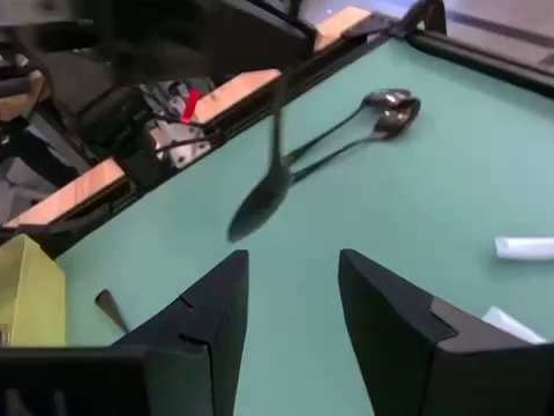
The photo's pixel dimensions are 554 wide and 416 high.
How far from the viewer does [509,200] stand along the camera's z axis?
11.40 inches

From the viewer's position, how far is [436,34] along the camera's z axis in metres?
0.447

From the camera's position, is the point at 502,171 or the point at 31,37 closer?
the point at 31,37

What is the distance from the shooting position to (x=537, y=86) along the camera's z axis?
0.342 metres

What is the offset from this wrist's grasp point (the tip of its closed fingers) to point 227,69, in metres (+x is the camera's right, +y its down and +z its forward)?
(-0.027, -0.071, 0.033)

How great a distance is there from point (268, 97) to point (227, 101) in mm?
62

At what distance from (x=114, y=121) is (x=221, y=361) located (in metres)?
0.393

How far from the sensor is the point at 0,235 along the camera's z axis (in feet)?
1.414

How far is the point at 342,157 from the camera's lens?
39.6cm

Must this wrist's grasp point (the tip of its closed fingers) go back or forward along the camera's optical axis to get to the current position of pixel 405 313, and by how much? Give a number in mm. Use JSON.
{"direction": "back", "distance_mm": 38}

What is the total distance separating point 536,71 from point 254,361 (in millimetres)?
357

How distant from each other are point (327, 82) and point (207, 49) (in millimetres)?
384

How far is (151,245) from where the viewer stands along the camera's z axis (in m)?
0.426

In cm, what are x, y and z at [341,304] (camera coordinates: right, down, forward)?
(4.9, 7.4, 29.0)

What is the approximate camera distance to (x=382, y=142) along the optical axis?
0.386 m

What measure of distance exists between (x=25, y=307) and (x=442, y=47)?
0.509 meters

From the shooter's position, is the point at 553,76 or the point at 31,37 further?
the point at 553,76

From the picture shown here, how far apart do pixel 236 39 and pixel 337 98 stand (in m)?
0.350

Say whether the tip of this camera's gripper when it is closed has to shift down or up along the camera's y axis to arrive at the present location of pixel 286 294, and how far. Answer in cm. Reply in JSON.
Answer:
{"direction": "down", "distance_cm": 5.4}

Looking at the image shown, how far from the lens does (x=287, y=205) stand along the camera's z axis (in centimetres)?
38.2

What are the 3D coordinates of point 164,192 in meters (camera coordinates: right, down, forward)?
(-0.146, -0.020, 0.484)

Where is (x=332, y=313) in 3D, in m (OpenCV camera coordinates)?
(0.042, 0.080, 0.287)

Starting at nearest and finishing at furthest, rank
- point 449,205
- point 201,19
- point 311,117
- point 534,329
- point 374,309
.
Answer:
point 374,309 → point 201,19 → point 534,329 → point 449,205 → point 311,117

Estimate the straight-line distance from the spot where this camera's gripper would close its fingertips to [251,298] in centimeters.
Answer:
22.7

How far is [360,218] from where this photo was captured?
0.335 m

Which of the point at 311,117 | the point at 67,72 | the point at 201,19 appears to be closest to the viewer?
the point at 201,19

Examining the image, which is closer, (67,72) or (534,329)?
(534,329)
